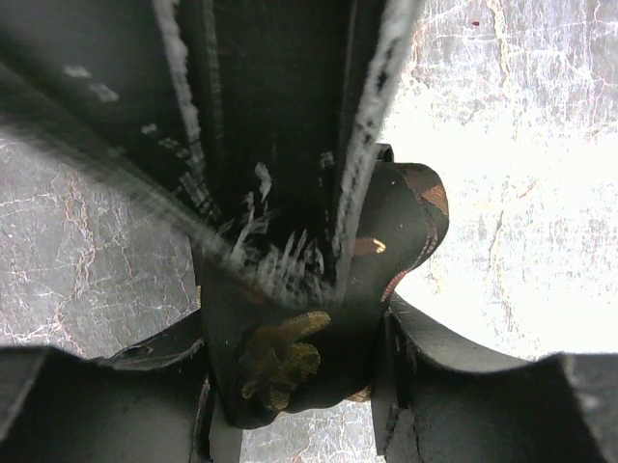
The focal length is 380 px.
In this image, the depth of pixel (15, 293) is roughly 15 cm.
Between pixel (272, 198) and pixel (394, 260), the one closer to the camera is pixel (272, 198).
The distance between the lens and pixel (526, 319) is 17 cm.
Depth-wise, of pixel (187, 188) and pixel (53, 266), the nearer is pixel (187, 188).
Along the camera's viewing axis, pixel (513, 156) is 17 cm out.
